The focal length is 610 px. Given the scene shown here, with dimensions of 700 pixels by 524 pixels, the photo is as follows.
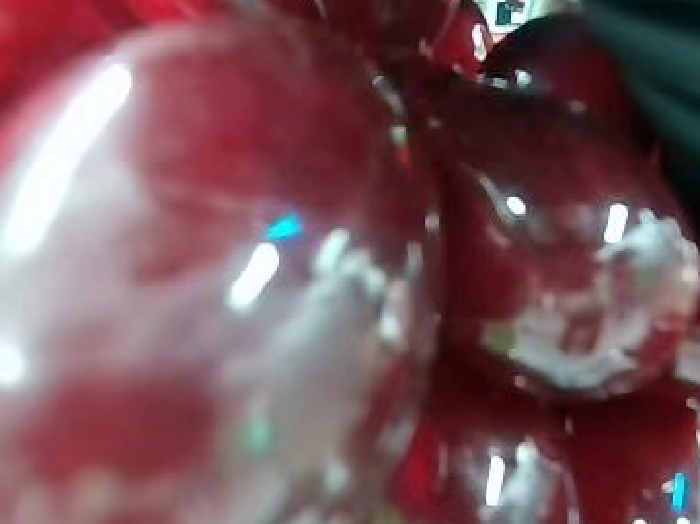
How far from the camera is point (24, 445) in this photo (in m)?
0.04

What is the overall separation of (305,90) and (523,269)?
0.02 m

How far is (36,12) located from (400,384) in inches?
1.56

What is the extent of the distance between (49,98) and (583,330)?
0.151 ft

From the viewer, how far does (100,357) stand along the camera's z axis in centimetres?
4.3

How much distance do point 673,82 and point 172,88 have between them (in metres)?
0.04

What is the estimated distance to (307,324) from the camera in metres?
0.05

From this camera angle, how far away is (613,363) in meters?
0.05

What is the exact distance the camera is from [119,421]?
43 mm

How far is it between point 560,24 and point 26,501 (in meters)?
0.07

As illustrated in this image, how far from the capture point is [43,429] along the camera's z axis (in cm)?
4.3

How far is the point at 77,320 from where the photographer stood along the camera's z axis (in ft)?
0.14

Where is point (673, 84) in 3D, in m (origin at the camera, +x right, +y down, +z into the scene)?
(0.031, -0.017, 0.056)

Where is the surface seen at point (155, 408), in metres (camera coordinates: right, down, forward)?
(-0.013, 0.010, 0.043)

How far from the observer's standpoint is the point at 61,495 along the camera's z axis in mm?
43

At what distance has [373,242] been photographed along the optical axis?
50 millimetres

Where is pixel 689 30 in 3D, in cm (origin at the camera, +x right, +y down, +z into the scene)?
(3.0, -2.1, 5.2)
